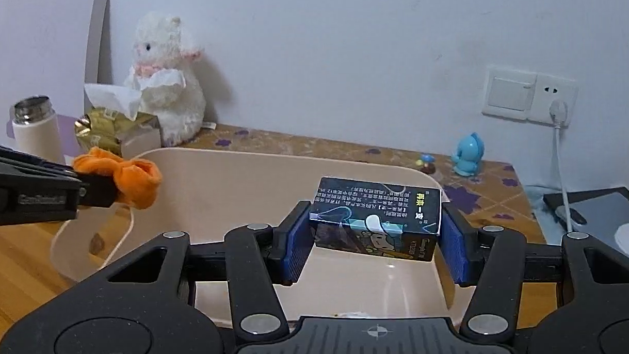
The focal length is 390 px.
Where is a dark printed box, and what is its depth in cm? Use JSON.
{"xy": [354, 215], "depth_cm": 12.9}
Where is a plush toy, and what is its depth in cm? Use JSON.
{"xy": [165, 50], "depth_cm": 58.6}
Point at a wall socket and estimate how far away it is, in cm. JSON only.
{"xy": [515, 94], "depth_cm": 65.0}
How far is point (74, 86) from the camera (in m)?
0.65
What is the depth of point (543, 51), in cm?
62.1
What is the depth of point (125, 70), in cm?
72.0
